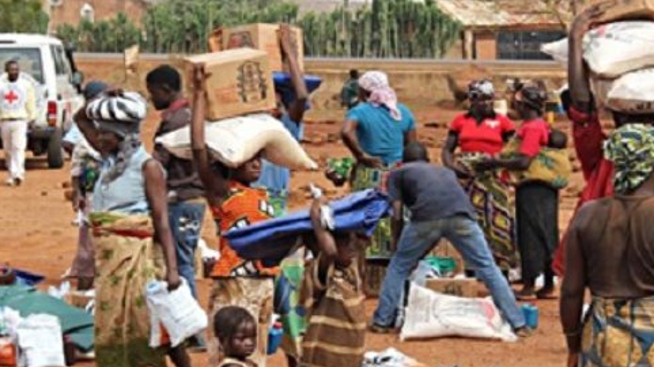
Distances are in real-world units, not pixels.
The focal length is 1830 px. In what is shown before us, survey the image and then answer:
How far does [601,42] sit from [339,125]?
25.5 metres

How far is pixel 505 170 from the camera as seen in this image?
44.8 feet

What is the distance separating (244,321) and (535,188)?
6417 mm

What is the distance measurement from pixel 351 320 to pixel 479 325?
4750 millimetres

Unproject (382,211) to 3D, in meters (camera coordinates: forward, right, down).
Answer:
(7.60, 0.23, 0.12)

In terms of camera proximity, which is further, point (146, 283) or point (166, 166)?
point (166, 166)

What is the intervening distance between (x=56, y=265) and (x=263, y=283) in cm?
738

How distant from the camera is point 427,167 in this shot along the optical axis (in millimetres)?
12197

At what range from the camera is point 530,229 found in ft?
45.0

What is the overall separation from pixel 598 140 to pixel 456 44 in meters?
44.7

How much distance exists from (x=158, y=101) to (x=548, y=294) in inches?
168

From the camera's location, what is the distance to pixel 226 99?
9425mm

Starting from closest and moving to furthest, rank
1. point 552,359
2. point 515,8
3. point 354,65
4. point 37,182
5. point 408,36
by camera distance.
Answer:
point 552,359
point 37,182
point 354,65
point 408,36
point 515,8

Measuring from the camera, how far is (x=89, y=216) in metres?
9.77

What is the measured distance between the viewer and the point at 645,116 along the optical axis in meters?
8.20

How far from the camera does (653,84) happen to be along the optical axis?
8066 mm

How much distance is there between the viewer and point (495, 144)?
1384 centimetres

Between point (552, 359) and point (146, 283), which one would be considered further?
point (552, 359)

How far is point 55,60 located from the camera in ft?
86.4

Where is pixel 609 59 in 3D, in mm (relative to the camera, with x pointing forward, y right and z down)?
(8049, 1240, -546)

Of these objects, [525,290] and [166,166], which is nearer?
[166,166]

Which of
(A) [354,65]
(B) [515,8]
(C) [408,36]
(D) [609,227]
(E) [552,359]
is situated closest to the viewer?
(D) [609,227]

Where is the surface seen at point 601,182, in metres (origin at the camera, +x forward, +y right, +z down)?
(8.61, 1.29, 0.00)
